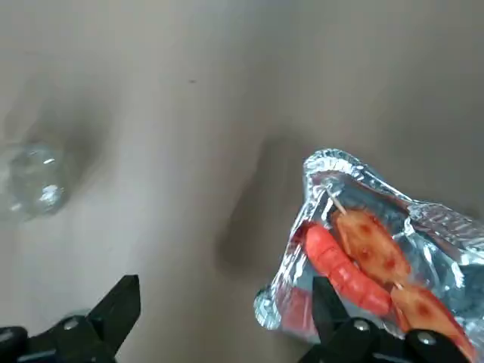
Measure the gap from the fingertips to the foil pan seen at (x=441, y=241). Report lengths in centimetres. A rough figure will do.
21

